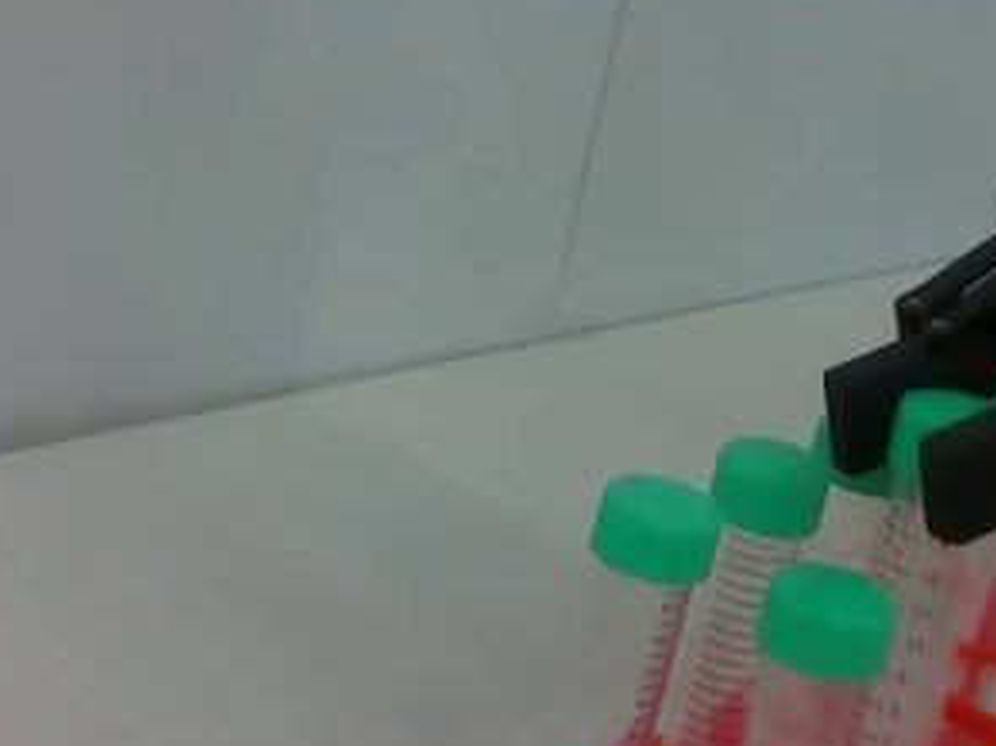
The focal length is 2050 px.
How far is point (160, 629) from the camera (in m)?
0.511
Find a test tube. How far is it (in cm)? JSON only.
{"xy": [656, 535], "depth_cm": 33.9}
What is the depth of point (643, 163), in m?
0.766
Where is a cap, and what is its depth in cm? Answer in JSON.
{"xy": [828, 626], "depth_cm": 31.9}
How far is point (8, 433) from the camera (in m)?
0.591
